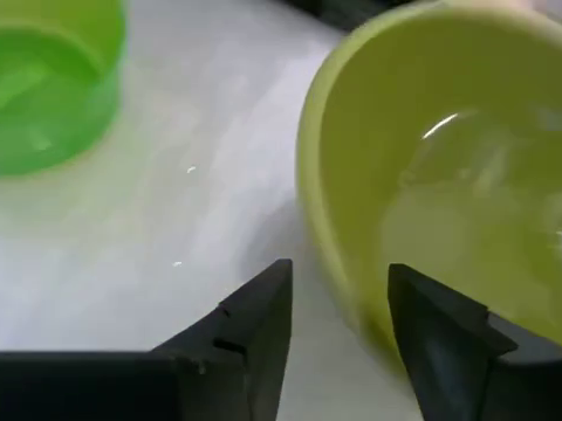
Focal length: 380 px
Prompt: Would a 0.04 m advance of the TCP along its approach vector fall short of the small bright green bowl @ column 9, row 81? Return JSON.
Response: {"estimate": true}

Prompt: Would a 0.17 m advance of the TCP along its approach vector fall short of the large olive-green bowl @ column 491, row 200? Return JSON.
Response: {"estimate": false}

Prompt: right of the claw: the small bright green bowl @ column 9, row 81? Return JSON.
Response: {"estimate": false}

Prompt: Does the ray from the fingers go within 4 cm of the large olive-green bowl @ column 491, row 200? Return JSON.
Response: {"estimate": false}

